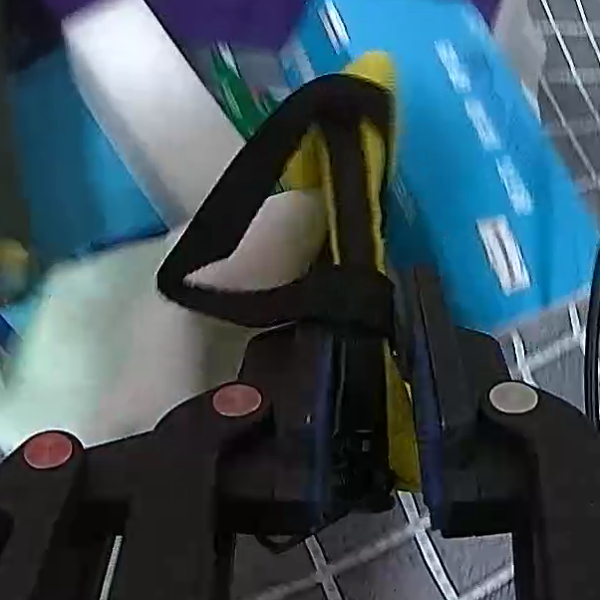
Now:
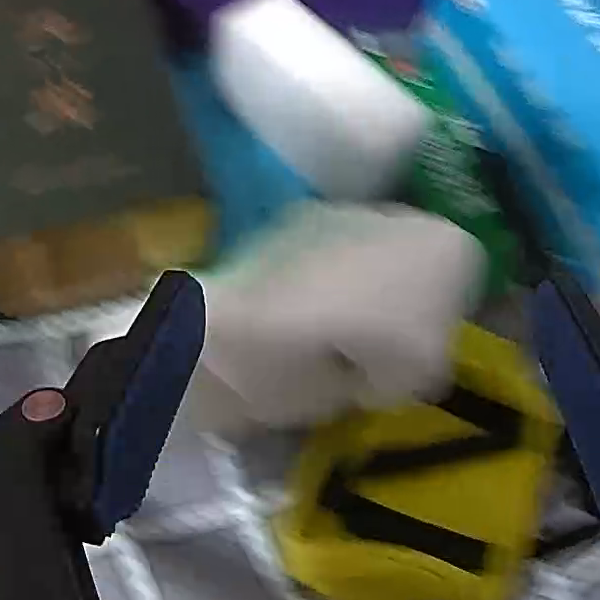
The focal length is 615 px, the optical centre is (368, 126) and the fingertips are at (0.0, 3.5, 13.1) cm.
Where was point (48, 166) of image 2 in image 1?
out of view
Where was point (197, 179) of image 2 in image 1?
[19, 207]
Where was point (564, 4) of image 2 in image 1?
[441, 57]
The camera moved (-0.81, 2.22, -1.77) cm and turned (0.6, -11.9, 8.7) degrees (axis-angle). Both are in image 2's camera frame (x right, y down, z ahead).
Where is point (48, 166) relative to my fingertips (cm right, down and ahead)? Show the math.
Match in image 1: out of view, so can't triangulate
Depth by eye: about 16.9 cm
Right of the camera: about -9.8 cm
Down from the camera: about 1.2 cm
Offset = (right, down, depth) - fingertips = (-9.8, 1.2, 16.9) - (0.0, 3.5, 13.1) = (-9.8, -2.3, 3.8) cm
Between the fingers? no
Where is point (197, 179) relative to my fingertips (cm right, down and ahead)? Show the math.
Match in image 1: (19, 207)
Lens distortion: too large to triangulate
Depth by eye: about 18.5 cm
Right of the camera: about -5.3 cm
Down from the camera: about 1.7 cm
Offset = (right, down, depth) - fingertips = (-5.3, 1.7, 18.5) - (0.0, 3.5, 13.1) = (-5.3, -1.8, 5.4) cm
Between the fingers? no
